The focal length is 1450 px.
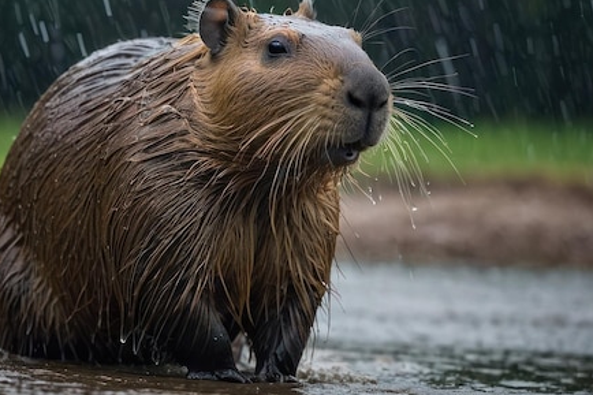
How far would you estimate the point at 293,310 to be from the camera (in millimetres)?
5589

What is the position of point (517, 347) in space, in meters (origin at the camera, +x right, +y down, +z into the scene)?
(1.20, 0.82, 7.92)

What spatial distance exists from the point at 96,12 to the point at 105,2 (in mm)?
394

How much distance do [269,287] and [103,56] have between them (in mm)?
1434

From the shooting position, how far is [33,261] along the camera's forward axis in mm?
6081

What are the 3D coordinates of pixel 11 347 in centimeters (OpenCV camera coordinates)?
(-121, 64, 612)

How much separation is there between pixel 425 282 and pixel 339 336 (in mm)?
3487

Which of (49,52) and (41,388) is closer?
(41,388)

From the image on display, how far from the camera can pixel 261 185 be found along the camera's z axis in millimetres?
5491

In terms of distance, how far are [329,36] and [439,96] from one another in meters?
15.3

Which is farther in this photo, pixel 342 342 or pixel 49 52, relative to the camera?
pixel 49 52

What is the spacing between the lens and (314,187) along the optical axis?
18.3ft

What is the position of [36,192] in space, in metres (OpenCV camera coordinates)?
(-1.10, -0.02, 6.05)

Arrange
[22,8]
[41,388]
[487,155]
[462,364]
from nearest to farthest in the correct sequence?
[41,388]
[462,364]
[487,155]
[22,8]

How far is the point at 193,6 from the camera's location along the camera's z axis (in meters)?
5.91

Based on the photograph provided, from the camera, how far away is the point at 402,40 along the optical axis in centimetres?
2059

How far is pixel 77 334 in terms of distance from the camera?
592 cm

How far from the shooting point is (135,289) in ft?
17.9

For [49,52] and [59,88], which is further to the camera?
[49,52]

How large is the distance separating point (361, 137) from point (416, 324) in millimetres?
3889

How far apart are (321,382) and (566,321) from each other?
4.06 m

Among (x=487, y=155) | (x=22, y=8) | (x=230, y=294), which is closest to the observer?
(x=230, y=294)

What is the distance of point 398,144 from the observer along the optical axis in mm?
5503
